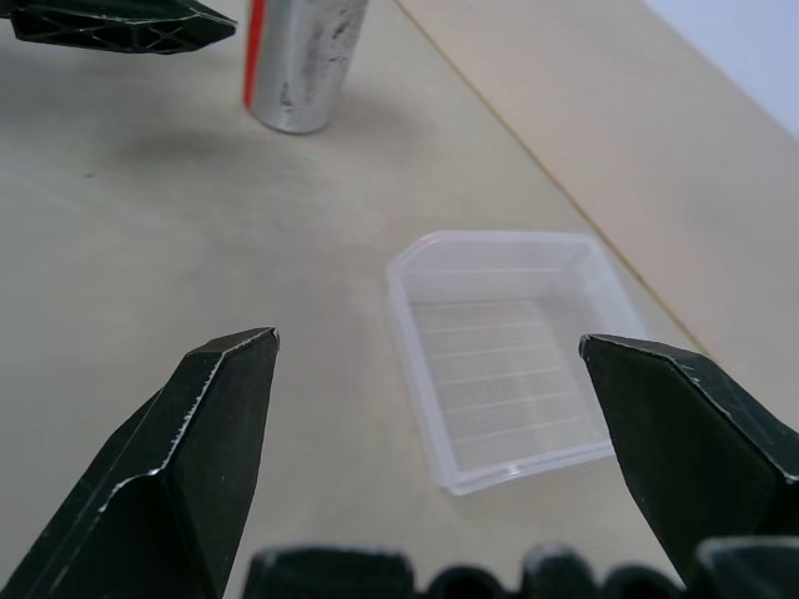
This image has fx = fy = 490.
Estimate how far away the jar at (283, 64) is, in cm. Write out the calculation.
Real span ≈ 5.1 cm
Edge pixels: (245, 63), (348, 68)
Span in pixels = √((348 − 245)² + (68 − 63)²) = 103 px
Distance from the camera = focal length × real span / span in pixels = 490 × 5.1 / 103 = 24.3 cm
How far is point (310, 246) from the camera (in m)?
0.231
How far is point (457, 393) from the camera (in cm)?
21.6
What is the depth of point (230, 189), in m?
0.233
